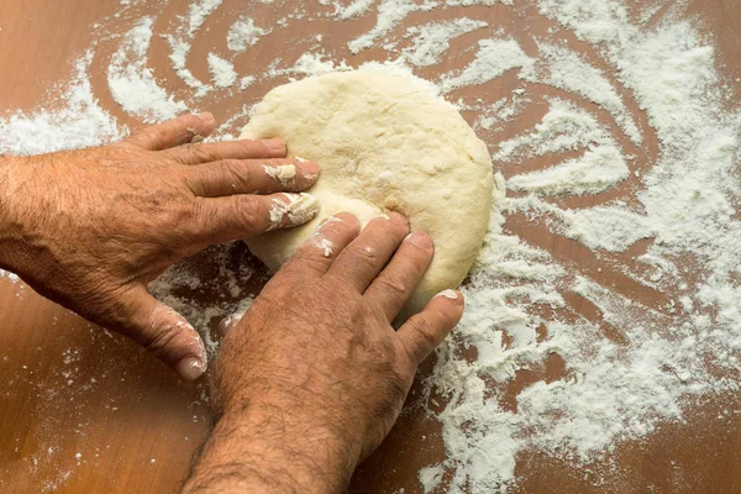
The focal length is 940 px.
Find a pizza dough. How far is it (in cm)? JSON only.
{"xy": [382, 166], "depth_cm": 56.9}
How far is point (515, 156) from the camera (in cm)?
59.8
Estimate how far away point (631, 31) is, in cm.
61.8
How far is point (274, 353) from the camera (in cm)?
50.4
